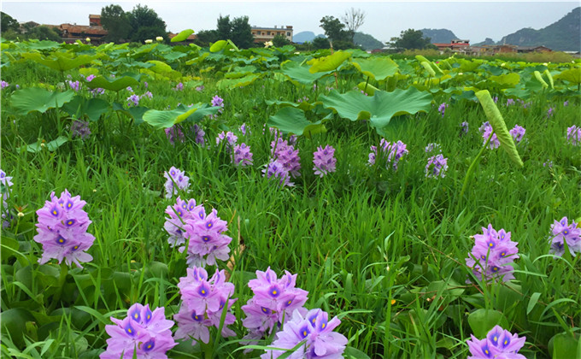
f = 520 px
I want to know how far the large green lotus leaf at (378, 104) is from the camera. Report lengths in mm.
The camera is 2449mm from the large green lotus leaf at (378, 104).
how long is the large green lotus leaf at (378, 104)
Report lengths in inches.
Roughly 19.7in at its longest.
